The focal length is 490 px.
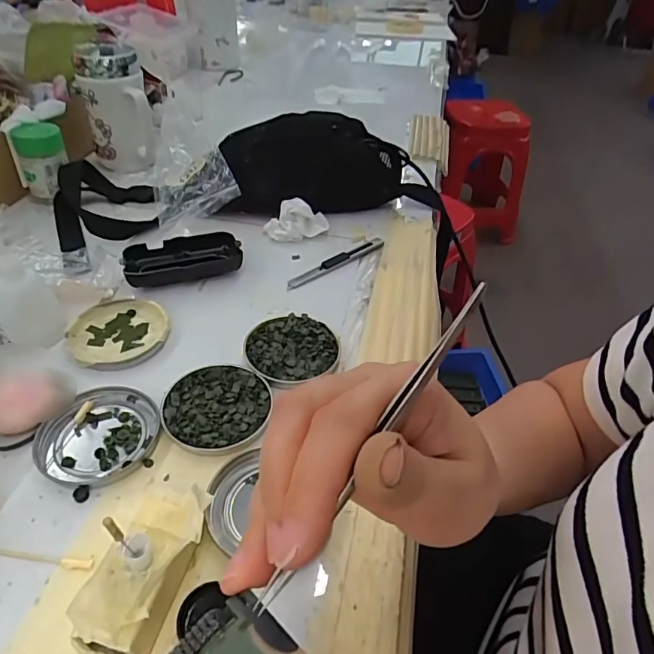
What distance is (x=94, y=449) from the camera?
332mm

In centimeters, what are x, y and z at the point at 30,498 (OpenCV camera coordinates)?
(-18.7, 10.8, 30.6)

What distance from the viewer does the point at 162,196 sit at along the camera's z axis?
565 millimetres

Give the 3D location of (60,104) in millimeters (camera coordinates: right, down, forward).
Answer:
(-321, -269, 585)

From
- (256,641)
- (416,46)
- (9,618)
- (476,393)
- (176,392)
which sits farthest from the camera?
(416,46)

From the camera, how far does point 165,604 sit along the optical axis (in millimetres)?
267

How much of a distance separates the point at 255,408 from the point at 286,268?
0.20 metres

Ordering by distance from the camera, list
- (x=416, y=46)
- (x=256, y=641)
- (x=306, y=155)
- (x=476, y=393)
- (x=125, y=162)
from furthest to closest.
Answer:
(x=416, y=46)
(x=476, y=393)
(x=125, y=162)
(x=306, y=155)
(x=256, y=641)

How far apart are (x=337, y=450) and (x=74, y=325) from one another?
345mm

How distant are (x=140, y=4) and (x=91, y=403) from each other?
1000 mm

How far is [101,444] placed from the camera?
337 mm

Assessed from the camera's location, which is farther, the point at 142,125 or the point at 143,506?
the point at 142,125

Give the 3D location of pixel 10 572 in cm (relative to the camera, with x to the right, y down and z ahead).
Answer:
(-17.8, 13.9, 27.4)

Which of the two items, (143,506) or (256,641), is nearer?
(256,641)

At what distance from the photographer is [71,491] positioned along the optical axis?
0.31 metres

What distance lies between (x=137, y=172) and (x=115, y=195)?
0.06m

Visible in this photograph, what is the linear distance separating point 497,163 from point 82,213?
187.4 cm

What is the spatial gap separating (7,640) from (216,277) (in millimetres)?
319

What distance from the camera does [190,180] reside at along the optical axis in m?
0.55

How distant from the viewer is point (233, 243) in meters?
0.50

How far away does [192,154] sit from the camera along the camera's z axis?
58.6cm

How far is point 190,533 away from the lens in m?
0.26

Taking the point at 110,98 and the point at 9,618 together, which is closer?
the point at 9,618
